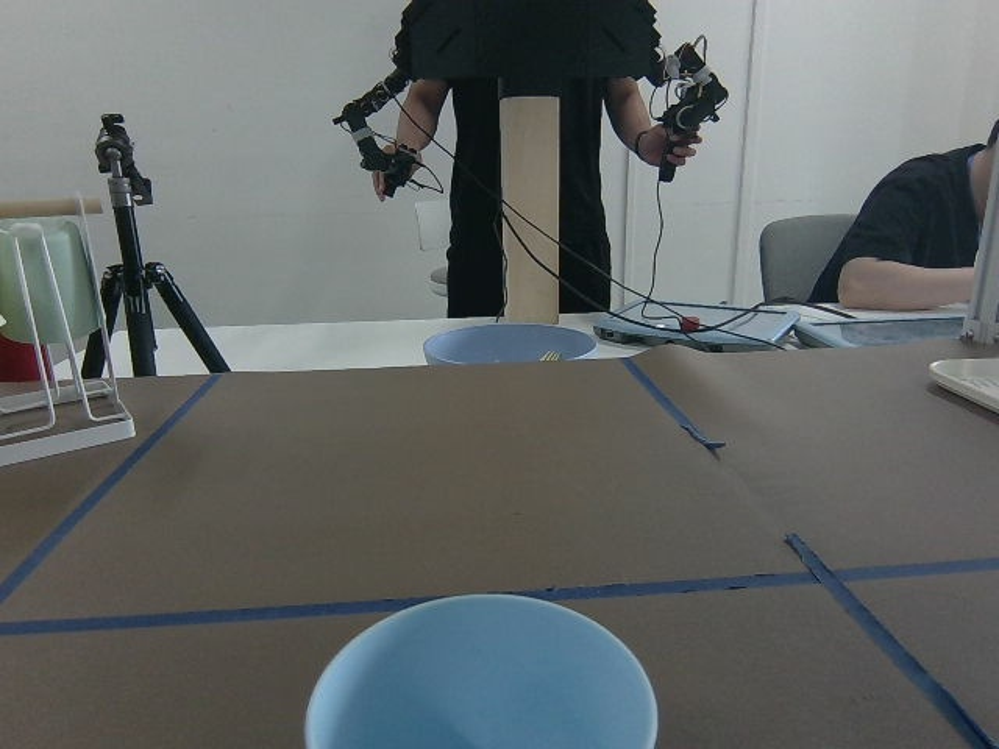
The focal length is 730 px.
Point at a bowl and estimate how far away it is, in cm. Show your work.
Pixel: (497, 342)
Edge pixels: (423, 345), (593, 340)
Span in the image = √((593 − 423)² + (345 − 340)²) = 170 px
Real span ≈ 19.6 cm
Depth = focal length × real span / span in the image = 730 × 19.6 / 170 = 84.2 cm
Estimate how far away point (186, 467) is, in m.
0.495
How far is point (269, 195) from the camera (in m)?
2.422
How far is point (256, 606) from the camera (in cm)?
34.0
